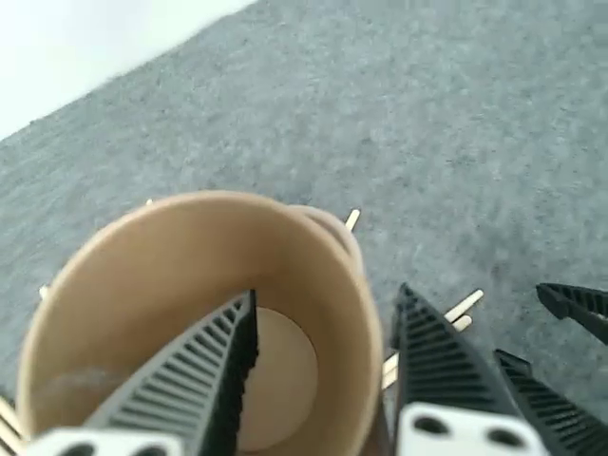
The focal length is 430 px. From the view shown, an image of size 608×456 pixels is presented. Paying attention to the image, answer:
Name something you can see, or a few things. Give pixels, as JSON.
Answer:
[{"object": "paper cup", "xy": [189, 248]}]

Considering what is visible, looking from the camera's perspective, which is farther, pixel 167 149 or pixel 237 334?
pixel 167 149

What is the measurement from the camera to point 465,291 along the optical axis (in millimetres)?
246

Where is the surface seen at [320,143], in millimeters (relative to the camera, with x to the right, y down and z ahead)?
(18, -51, 278)

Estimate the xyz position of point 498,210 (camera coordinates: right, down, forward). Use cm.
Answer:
(12.5, -0.8, 26.5)

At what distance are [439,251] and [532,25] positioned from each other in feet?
0.654

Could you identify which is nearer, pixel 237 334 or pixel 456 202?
pixel 237 334

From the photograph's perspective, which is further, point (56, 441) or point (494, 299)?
point (494, 299)

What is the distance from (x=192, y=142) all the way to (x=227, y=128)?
24mm

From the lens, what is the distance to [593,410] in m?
0.229

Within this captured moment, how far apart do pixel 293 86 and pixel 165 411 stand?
0.248 metres

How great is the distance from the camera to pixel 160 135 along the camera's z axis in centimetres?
27.5

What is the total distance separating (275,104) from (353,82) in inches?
2.22

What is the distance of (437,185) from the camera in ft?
0.886

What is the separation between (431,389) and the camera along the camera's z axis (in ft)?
0.281

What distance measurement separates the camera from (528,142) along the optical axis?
0.930 feet

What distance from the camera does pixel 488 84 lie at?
30.0cm

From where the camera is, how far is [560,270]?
25.3cm
